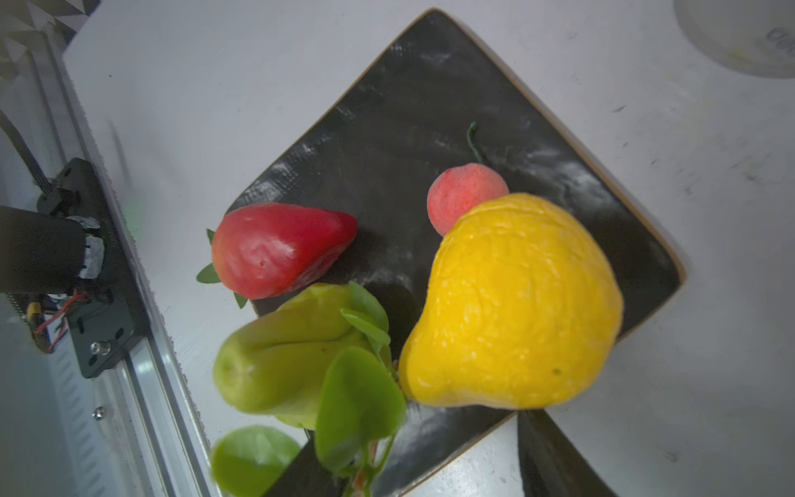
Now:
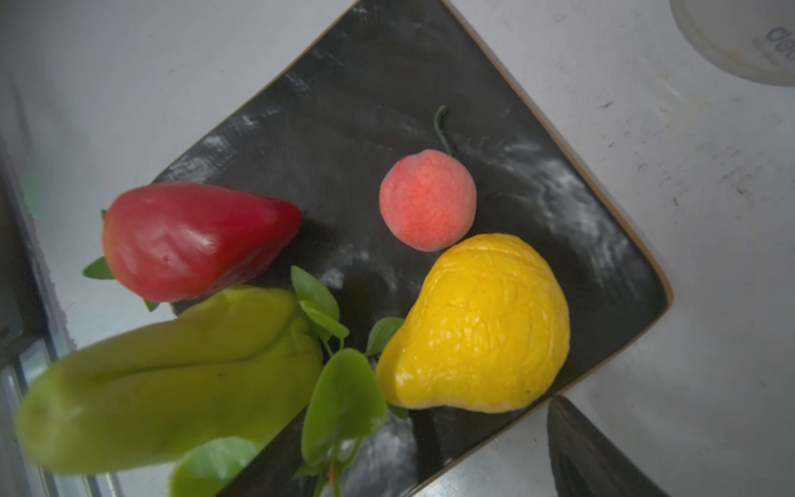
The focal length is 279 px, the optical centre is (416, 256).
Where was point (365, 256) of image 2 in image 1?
[409, 255]
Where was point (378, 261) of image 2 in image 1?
[420, 258]
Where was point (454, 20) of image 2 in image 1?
[476, 48]
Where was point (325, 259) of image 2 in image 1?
[375, 259]
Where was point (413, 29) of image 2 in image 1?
[441, 59]
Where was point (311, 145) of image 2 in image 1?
[358, 164]
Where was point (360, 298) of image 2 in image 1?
[407, 290]
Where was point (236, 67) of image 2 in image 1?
[291, 104]
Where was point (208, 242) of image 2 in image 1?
[292, 249]
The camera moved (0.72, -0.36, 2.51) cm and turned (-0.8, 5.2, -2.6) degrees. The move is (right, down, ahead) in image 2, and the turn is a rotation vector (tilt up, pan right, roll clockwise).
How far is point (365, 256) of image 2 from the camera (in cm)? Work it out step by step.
Match in image 1: (409, 255)
Lens distortion: small
Without the rotation = (409, 255) rotated by (0.8, -5.2, 2.6) degrees = (384, 250)
Disparity in x = 384 − 365 = 19 px
Pixels from centre = 384 − 416 = -32 px
Depth = (focal length × move right − pixels from centre × move ahead) / disparity = (279 × 0.72 − (-32) × 2.51) / 19 = (200.88 − (-80.32)) / 19 = 281.2 / 19 = 14.8 cm
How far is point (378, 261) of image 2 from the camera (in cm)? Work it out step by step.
Match in image 1: (420, 258)
Lens distortion: small
Without the rotation = (420, 258) rotated by (0.8, -5.2, 2.6) degrees = (395, 254)
Disparity in x = 395 − 378 = 17 px
Pixels from centre = 395 − 416 = -21 px
Depth = (focal length × move right − pixels from centre × move ahead) / disparity = (279 × 0.72 − (-21) × 2.51) / 17 = (200.88 − (-52.71)) / 17 = 253.59 / 17 = 14.9 cm
